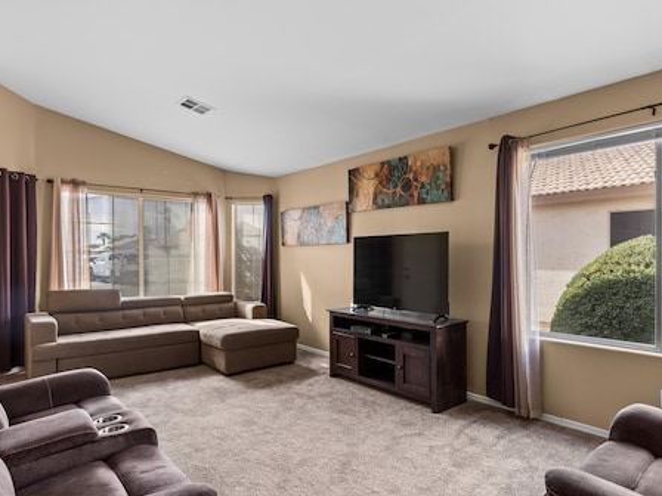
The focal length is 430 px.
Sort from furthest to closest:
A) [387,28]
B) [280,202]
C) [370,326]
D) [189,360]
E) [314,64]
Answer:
1. [280,202]
2. [189,360]
3. [370,326]
4. [314,64]
5. [387,28]

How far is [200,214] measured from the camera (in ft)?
21.6

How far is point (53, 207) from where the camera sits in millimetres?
5546

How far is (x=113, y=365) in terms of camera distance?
4.80 meters

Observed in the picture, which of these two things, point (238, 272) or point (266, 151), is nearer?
point (266, 151)

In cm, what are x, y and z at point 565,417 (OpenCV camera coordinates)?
(179, 129, 307)

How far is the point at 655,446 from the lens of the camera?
164 cm

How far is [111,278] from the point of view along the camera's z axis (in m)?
6.07

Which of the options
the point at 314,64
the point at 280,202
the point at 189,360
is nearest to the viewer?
the point at 314,64

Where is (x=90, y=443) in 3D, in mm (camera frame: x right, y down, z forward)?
(-938, 778, 1796)

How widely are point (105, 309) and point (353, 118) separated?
374 cm

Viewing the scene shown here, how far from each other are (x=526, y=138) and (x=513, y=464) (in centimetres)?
240

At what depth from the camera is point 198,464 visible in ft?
8.89

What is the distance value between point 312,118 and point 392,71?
1.29 metres

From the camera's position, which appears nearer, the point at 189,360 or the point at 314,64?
the point at 314,64

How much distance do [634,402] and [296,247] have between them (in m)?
4.50

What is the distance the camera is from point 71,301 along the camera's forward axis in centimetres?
529

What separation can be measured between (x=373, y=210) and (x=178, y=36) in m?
2.47

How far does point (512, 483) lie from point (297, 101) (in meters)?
3.39

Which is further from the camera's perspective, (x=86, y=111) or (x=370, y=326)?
(x=86, y=111)

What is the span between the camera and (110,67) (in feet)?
13.2

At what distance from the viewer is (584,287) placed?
3.13 m

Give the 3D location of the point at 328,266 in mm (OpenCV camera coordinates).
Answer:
(-4, 245, 5596)
